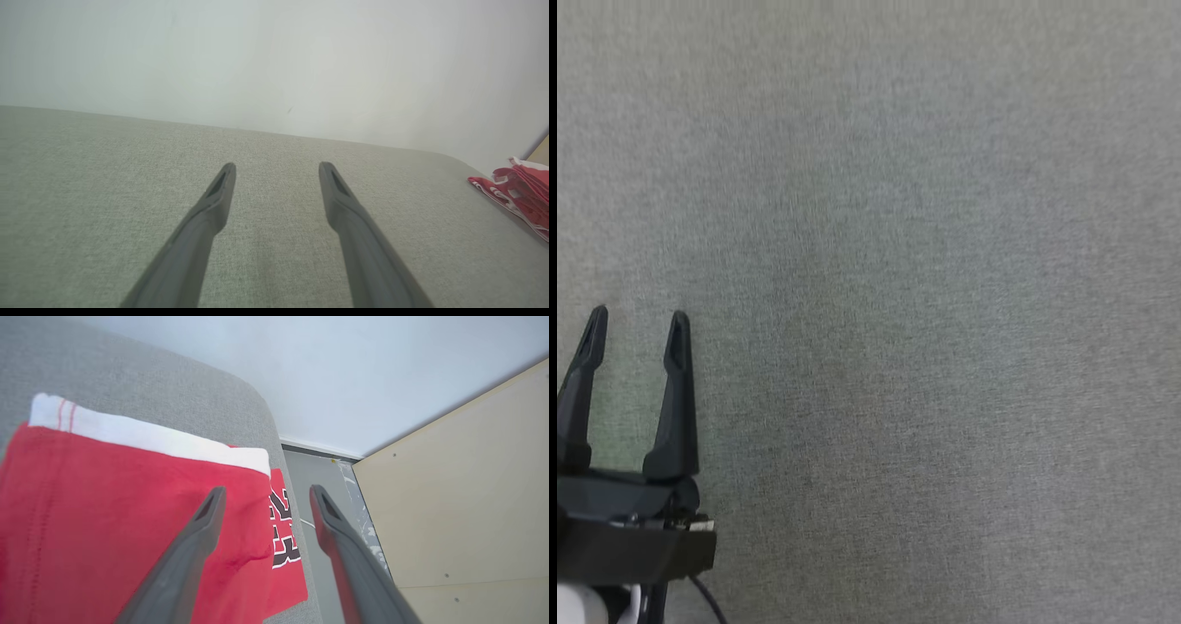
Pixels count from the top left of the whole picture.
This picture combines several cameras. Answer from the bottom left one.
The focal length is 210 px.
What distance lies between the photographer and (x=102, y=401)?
18.9cm

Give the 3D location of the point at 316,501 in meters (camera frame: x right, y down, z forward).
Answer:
(0.019, 0.007, 0.097)

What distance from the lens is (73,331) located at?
0.657 ft

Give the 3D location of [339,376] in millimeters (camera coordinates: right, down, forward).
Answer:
(167, -286, 542)

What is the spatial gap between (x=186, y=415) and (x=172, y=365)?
81 millimetres

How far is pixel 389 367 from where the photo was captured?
519mm

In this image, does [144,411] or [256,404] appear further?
[256,404]

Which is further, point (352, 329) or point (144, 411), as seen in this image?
point (352, 329)

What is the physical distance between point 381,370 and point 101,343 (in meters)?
0.573

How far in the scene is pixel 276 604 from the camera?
21.3cm

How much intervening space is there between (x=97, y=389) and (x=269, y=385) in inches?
15.80

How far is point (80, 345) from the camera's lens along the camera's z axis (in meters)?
0.199

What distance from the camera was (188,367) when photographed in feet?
0.938

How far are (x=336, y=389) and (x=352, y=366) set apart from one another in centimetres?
7.0

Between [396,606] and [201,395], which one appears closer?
[396,606]

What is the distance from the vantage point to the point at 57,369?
0.176 m

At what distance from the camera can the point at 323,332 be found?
17.19 inches
